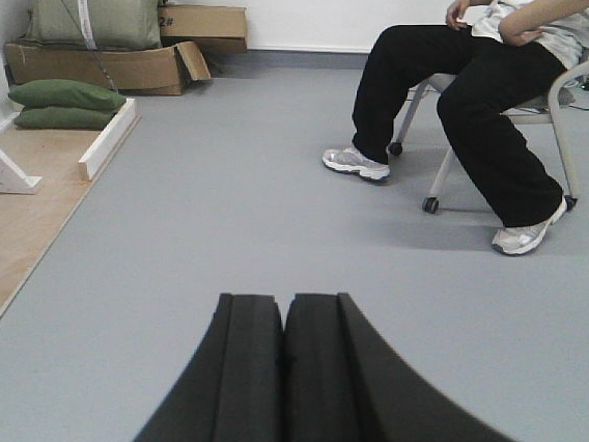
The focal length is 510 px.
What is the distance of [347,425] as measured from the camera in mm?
94

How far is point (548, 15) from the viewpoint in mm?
1425

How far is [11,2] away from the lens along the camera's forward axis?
2.680 metres

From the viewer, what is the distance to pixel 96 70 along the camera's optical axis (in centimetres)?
259.3

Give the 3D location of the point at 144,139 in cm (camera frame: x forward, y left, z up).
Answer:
(224.8, 66.0, 35.9)

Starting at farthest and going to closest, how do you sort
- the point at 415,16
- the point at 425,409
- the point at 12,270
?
the point at 415,16
the point at 12,270
the point at 425,409

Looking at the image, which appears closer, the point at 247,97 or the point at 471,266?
the point at 471,266

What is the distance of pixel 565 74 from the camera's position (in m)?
1.521

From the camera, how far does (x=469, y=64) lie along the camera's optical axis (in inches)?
63.06

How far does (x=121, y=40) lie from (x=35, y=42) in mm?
430

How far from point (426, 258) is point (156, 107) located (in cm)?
160.3

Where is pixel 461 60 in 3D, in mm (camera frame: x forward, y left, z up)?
(1728, -562, 540)

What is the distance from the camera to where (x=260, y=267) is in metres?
1.550

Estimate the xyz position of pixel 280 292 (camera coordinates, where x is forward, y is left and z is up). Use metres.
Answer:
(1.459, 0.039, -0.200)

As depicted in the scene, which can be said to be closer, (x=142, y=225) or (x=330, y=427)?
(x=330, y=427)

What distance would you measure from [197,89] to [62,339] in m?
1.810

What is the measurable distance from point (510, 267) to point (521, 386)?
46.1cm

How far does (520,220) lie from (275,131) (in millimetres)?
1157

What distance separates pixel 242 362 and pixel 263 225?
163.4 centimetres

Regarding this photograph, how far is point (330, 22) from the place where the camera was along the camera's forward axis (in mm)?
3012

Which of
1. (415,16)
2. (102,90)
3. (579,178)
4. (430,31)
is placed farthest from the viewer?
(415,16)

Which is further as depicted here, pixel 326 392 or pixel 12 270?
pixel 12 270

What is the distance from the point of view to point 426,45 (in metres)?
1.751
